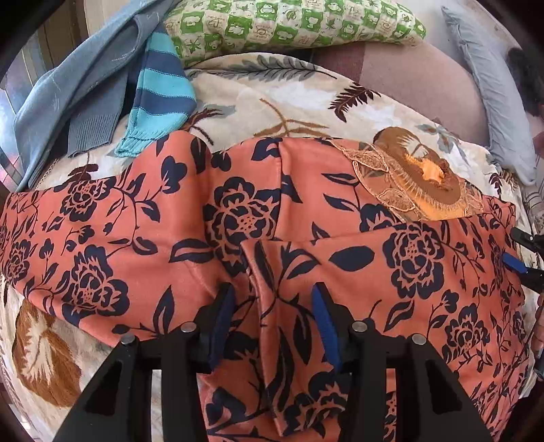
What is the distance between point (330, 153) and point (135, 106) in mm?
252

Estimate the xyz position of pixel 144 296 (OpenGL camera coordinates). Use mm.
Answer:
(-79, -39, -109)

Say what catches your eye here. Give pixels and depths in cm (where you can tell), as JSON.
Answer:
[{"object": "grey pillow", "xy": [490, 88]}, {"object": "grey-blue knit garment", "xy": [68, 88]}, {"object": "green-and-white checked pillow", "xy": [289, 24]}, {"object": "blue-striped garment", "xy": [159, 91], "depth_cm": 20.6}, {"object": "orange ruffle", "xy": [428, 180], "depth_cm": 19.5}, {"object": "cream leaf-patterned blanket", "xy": [272, 95]}]

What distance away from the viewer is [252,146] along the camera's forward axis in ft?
0.54

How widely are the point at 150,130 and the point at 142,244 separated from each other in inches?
6.25

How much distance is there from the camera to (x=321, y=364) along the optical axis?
0.10 m

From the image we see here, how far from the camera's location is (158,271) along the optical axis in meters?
0.11

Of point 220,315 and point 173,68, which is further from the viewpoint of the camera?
point 173,68

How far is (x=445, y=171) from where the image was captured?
217 millimetres

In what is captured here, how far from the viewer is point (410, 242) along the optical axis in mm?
142

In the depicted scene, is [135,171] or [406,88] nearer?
[135,171]

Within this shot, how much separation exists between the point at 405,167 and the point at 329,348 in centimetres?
21.3

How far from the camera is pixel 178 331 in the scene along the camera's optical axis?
7.2 centimetres

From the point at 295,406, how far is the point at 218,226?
125mm

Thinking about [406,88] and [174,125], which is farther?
[406,88]

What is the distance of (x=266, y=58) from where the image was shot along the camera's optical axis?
25.4 centimetres

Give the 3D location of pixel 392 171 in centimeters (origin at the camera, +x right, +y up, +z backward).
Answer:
(12.7, 6.6, -18.5)

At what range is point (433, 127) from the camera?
0.30m
